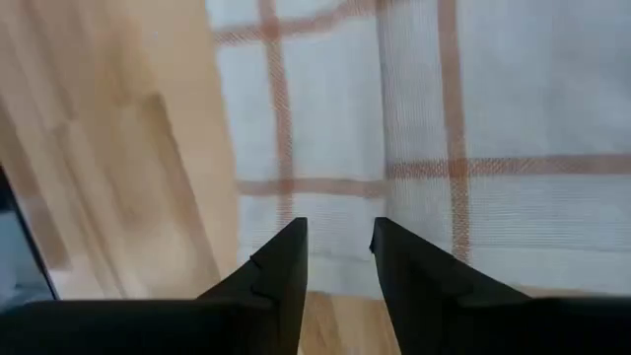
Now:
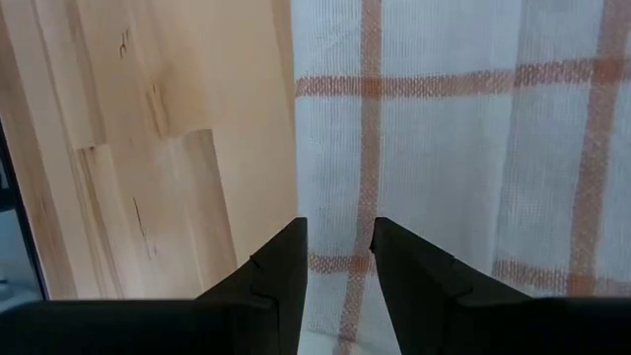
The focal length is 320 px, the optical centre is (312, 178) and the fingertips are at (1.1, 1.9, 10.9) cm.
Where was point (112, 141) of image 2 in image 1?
[80, 117]
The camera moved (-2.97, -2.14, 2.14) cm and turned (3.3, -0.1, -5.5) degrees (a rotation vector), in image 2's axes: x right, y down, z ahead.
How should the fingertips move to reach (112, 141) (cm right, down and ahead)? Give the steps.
Same point in image 1: (80, 117)
Lens distortion: small
Corrected for the turn = (80, 117) rotated by (-3.3, 0.1, 5.5) degrees = (89, 114)
Shift in y = 114 - 141 = -27 px
Pixels from centre = 114 - 178 = -64 px
Depth = (focal length · move down - pixels from centre · move ahead) / shift = (320 · (-2.14) - (-64) · 2.14) / (-27) = (-684.8 - (-136.96)) / (-27) = -547.84 / (-27) = 20.3 cm
Right of the camera = (x - centre x) · depth / focal length = (112 - 312) · 20.3 / 320 = -12.7 cm
Down from the camera = (y - centre y) · depth / focal length = (141 - 178) · 20.3 / 320 = -2.3 cm
From the fingertips = (right, down, depth) - fingertips = (-12.7, -2.3, 20.3) - (1.1, 1.9, 10.9) = (-13.8, -4.2, 9.4) cm
Between the fingers? no
